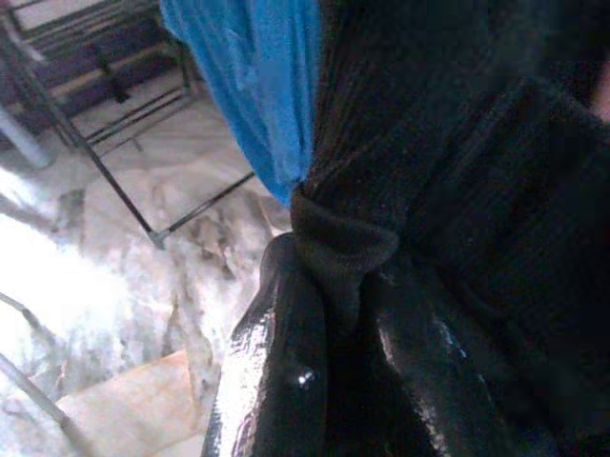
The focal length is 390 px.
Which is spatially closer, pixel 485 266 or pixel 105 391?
pixel 485 266

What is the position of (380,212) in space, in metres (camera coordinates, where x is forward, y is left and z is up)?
(0.065, -0.013, 0.003)

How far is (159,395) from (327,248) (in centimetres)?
93.3

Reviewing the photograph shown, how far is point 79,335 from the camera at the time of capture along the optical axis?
991 mm

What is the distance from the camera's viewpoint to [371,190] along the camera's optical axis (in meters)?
0.064

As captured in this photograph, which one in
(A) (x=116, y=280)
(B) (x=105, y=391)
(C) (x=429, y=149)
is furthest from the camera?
(A) (x=116, y=280)

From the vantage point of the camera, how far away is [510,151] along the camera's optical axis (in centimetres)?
6.8

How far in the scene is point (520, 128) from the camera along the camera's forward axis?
0.067 meters

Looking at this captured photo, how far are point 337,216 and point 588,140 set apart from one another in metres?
0.044

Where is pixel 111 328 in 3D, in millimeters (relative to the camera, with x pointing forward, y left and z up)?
(988, 507, -262)

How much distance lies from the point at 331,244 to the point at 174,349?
0.958 m

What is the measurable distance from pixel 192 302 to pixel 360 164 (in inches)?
39.74

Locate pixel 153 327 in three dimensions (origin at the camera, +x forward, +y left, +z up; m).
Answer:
(0.968, 0.387, -0.254)

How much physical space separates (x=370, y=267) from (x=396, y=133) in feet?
0.072

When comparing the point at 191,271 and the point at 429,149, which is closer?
the point at 429,149

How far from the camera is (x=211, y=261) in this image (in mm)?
1085

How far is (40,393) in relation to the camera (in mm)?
838

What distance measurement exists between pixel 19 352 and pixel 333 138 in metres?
1.234

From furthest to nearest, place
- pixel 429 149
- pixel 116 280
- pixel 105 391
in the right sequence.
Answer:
pixel 116 280 > pixel 105 391 > pixel 429 149

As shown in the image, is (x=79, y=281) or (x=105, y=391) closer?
(x=105, y=391)

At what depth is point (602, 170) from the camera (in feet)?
0.206

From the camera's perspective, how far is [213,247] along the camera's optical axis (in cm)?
112.1

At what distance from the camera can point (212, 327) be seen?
3.088 feet
